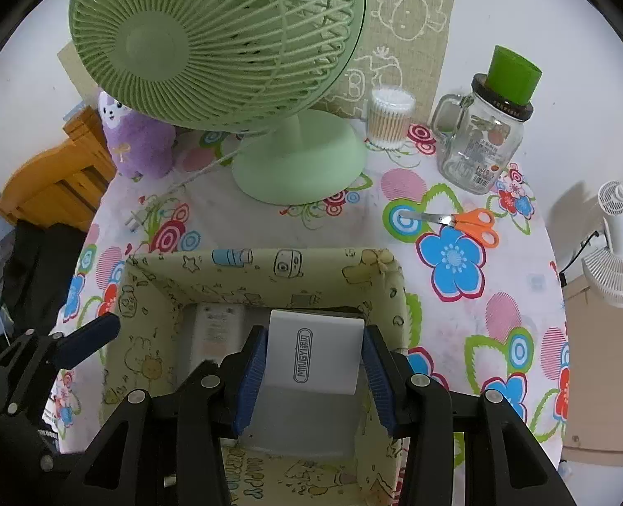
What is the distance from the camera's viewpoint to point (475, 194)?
270mm

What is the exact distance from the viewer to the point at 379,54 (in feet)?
0.829

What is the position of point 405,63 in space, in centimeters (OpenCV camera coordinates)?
(12.4, -25.9, 25.6)

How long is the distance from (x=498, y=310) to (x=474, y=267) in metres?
0.053

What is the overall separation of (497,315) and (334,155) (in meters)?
0.256

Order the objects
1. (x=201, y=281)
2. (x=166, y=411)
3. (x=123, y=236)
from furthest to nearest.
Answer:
(x=123, y=236) → (x=201, y=281) → (x=166, y=411)

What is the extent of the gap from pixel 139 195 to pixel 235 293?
0.280 metres

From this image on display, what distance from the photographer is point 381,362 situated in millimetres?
84

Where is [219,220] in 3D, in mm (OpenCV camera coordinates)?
(-107, -38, 282)

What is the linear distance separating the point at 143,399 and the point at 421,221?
27.9 centimetres

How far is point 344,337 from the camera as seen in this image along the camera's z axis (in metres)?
0.112

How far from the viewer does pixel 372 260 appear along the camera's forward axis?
0.139m

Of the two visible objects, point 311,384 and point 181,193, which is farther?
point 181,193

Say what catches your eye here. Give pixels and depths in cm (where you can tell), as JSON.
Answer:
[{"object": "cotton swab jar", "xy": [389, 117], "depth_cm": 26.5}, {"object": "green desk fan", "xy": [292, 159], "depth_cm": 28.4}, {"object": "pale green cartoon-print fabric bin", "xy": [151, 299], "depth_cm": 17.5}, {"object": "green cup", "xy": [513, 76]}, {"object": "white box marked MINGYI", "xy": [312, 349], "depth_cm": 11.1}]

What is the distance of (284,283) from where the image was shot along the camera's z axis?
16.2 cm

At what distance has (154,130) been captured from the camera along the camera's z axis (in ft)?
0.899

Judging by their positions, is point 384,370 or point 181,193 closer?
point 384,370

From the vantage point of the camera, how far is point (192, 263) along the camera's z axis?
152 millimetres
